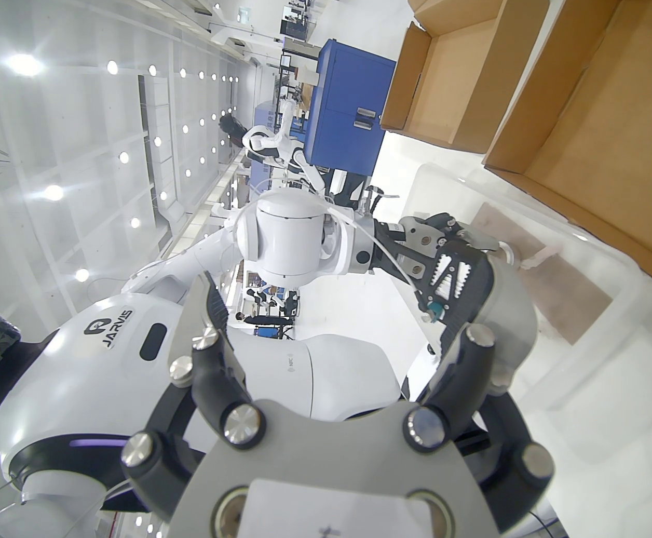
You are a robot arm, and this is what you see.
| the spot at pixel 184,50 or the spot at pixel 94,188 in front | The spot at pixel 94,188 |
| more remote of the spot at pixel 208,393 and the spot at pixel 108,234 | The spot at pixel 108,234 |
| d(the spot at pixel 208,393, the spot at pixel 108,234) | 5.71 m |
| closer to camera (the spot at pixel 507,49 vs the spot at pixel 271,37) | The spot at pixel 507,49 |
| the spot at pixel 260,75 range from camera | 6.32 m |
